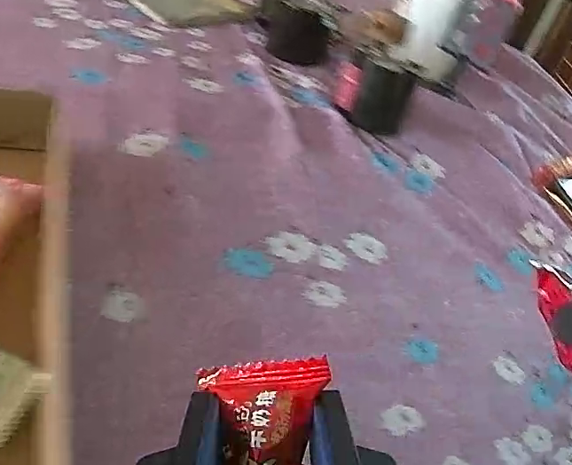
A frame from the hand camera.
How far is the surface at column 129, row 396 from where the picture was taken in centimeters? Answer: About 21.0 cm
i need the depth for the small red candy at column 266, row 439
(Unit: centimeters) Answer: About 10.6 cm
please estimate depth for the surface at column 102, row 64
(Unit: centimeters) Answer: About 38.4 cm
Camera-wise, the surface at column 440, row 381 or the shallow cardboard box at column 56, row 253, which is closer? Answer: The shallow cardboard box at column 56, row 253
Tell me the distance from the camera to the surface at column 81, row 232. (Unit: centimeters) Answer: About 26.4 cm
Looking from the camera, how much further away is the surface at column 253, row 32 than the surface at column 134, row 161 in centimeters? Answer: About 19.6 cm
